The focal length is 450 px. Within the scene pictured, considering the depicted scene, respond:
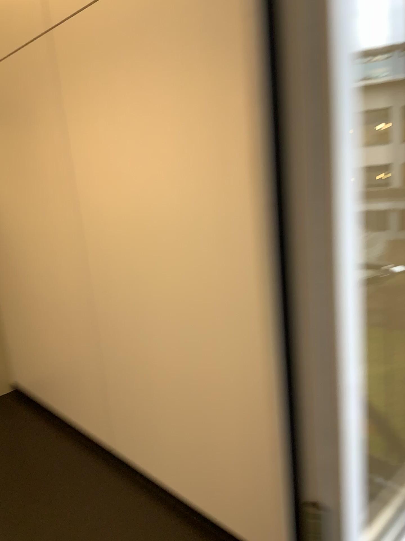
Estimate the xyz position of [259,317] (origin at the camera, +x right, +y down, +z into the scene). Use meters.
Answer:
(0.18, 0.17, 1.43)

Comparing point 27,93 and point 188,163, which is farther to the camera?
point 27,93

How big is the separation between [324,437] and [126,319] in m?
1.65

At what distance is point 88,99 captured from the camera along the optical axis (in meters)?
1.89

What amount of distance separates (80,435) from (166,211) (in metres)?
1.71

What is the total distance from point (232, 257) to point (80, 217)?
3.24 ft

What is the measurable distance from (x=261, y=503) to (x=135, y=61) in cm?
166

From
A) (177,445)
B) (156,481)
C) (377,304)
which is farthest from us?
(156,481)

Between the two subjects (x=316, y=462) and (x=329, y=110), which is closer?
(x=329, y=110)

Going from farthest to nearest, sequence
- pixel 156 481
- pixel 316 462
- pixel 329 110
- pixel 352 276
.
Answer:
pixel 156 481 → pixel 316 462 → pixel 352 276 → pixel 329 110

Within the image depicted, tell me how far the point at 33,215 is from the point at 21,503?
147cm

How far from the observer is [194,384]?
1.78 meters

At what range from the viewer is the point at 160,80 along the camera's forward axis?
155cm

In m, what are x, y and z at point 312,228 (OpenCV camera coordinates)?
(0.11, -0.03, 0.43)

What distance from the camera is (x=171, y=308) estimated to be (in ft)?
5.87

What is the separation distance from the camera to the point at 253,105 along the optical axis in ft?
3.71

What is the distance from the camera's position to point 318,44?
38 cm

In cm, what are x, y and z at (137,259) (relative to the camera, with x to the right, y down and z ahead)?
(-27, -2, 189)

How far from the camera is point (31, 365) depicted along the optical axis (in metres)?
3.11

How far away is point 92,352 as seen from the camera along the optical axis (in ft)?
7.79

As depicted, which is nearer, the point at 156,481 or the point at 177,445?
the point at 177,445

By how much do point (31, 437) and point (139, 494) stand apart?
0.94 metres

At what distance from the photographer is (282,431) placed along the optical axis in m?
1.41
